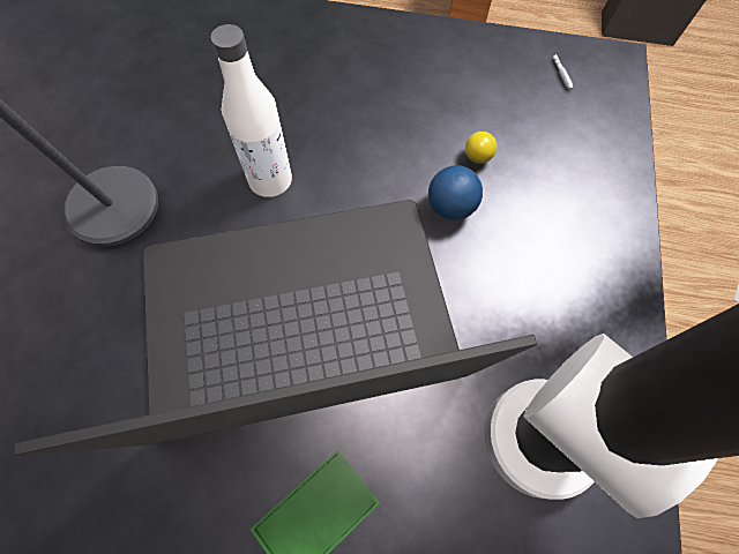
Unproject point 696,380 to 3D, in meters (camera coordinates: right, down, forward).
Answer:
(0.165, 0.052, 0.243)

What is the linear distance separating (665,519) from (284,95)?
2.362 feet

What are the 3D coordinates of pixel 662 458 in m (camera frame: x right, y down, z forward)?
(0.182, 0.113, 0.299)

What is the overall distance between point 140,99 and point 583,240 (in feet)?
2.176

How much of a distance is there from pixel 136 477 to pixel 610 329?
56.7 cm

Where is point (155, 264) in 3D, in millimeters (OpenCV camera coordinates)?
(-266, -15, 596)

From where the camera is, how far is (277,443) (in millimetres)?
528

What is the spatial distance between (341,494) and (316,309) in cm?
20.5

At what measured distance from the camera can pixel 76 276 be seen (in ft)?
1.971

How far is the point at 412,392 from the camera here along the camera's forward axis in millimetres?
552

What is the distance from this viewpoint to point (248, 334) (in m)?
0.562

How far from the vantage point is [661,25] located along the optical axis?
65.19 inches

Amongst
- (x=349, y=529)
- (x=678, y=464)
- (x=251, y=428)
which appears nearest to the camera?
(x=678, y=464)

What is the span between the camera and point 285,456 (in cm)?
52.3

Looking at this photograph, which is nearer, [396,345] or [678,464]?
[678,464]

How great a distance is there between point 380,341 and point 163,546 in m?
0.307

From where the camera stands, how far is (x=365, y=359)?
0.553 m

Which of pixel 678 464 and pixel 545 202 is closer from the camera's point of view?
pixel 678 464

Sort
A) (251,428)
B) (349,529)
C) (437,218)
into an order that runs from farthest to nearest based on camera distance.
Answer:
(437,218) > (251,428) > (349,529)

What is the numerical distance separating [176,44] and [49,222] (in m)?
0.341

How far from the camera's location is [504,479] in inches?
20.24

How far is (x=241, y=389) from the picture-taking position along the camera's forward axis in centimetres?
53.7
